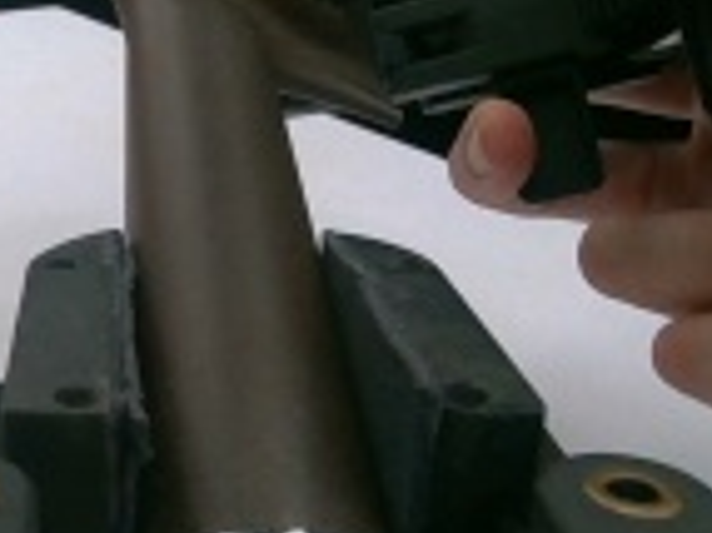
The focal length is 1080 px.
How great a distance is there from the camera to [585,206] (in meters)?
0.248

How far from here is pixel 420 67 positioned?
21.5 centimetres

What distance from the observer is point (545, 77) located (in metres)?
0.226

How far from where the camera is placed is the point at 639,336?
0.407 meters

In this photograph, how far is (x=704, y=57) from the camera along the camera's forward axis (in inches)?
8.87

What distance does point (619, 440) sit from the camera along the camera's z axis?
0.332m

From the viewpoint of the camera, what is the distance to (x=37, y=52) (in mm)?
520

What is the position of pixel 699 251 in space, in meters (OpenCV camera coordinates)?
(0.063, -0.003, 0.226)

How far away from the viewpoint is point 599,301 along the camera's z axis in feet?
1.398

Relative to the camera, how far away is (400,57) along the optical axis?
0.700 ft
